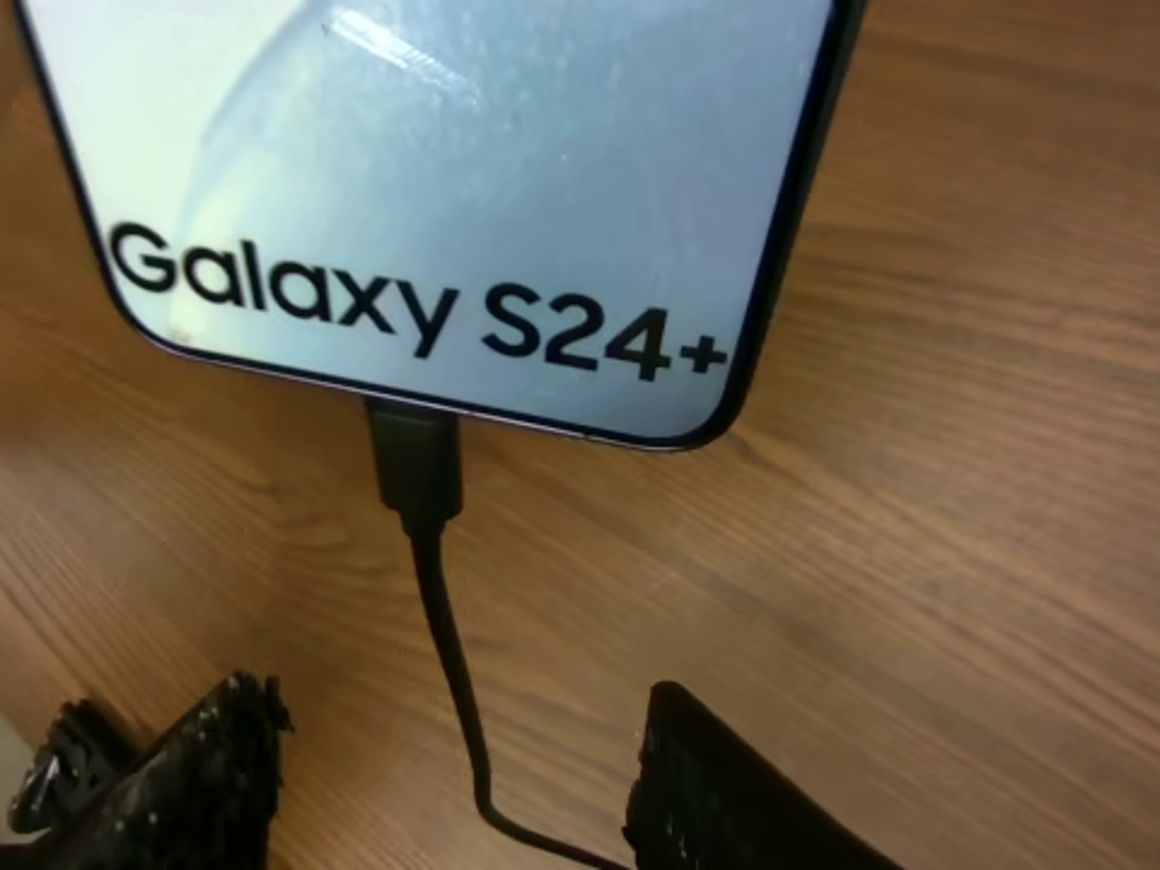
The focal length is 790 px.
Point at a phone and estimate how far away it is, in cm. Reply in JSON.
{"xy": [441, 204], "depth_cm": 7.3}
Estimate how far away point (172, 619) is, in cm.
52.2
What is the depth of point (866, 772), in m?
0.345
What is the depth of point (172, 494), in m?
0.541
